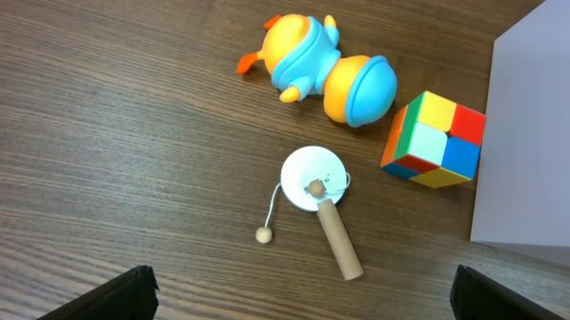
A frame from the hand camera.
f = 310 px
Operator: In image pixels, stepping by dx = x of the wooden handle minus x of the colour cube seen at (x=433, y=148) moves you which way, left or right?
Robot: Left
Operator: A horizontal line sweeps up the photo from the bottom edge. Which of the colour cube seen at (x=433, y=148) or the wooden handle does it touch first?
Robot: The wooden handle
Operator: Scanning the image column by column from right to left, which do you reach first, the wooden handle or the colour cube seen at (x=433, y=148)?
Robot: The colour cube
